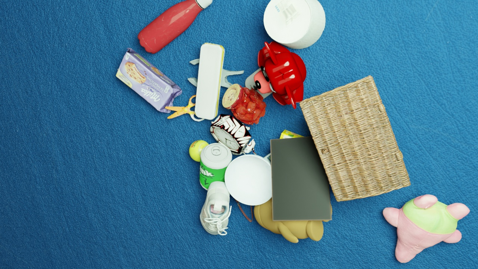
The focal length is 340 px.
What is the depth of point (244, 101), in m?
0.868
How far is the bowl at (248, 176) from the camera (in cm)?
95.3
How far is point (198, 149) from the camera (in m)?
0.994
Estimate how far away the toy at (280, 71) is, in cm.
80.7
